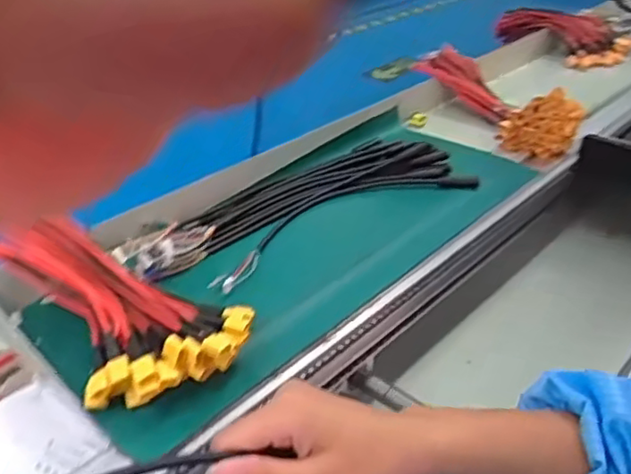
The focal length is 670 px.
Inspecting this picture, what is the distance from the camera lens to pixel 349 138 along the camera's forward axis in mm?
840

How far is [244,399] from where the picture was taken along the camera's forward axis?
1.658 ft

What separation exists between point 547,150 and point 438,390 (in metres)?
0.359

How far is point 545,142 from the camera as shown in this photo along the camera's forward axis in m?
0.851

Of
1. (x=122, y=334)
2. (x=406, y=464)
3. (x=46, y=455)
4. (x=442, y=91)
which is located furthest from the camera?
(x=442, y=91)

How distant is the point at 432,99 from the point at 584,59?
14.27 inches

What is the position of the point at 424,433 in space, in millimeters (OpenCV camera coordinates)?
(57, 103, 349)

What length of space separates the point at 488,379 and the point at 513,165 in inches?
11.45

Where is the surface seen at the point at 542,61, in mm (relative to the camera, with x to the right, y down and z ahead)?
(391, -303, 1148)

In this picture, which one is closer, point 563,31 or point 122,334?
point 122,334

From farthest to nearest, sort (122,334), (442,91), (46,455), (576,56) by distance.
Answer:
(576,56), (442,91), (46,455), (122,334)

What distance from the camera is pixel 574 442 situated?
36.9cm

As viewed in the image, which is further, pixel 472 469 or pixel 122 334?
pixel 122 334

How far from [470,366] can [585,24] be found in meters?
0.840

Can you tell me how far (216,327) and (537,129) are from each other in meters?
0.518

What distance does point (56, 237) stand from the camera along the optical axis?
22.76 inches

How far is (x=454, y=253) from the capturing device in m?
0.695

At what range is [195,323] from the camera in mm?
521

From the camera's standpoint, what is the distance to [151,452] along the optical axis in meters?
0.465

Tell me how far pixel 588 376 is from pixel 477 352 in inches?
12.52

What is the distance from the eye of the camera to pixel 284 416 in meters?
0.330

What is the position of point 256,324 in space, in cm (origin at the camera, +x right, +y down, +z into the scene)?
(-5.0, 7.4, 56.8)
